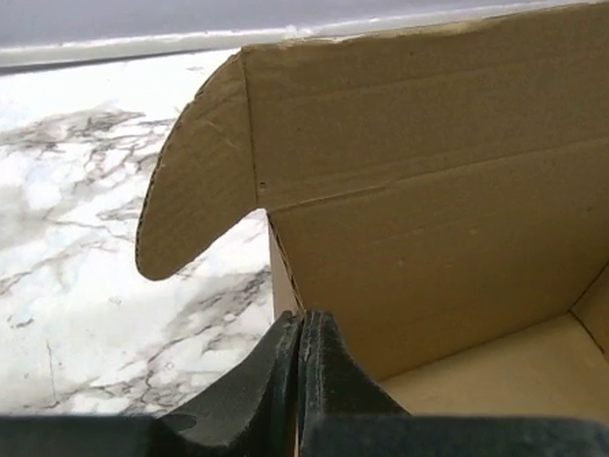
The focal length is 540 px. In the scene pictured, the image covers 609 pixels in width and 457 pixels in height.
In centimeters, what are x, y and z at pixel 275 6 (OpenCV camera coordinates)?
(-2.5, -19.7, 48.8)

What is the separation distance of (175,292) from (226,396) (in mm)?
218

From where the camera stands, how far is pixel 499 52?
0.14m

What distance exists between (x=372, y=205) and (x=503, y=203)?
53 millimetres

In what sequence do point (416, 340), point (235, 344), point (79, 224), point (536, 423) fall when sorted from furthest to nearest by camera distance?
1. point (79, 224)
2. point (235, 344)
3. point (416, 340)
4. point (536, 423)

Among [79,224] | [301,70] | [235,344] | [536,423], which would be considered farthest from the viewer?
[79,224]

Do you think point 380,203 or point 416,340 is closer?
point 380,203

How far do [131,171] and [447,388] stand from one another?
23.9 centimetres

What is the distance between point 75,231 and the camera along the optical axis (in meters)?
0.32

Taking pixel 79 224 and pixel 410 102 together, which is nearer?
pixel 410 102

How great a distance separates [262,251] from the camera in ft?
1.04

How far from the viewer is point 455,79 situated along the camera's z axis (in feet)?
0.45

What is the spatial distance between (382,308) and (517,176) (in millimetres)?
72

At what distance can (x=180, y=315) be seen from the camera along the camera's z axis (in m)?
0.29

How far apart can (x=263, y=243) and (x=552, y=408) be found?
181 mm

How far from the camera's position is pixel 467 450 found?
32 millimetres

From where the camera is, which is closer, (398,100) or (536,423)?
(536,423)

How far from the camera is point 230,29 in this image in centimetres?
49.0

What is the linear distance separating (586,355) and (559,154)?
14.8cm

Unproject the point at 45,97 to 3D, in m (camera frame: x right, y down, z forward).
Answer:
(-0.190, -0.096, 0.405)

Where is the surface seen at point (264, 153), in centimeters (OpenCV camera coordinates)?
(-1.0, -1.9, 13.5)

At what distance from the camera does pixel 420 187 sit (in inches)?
6.37

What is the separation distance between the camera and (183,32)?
48.1 cm
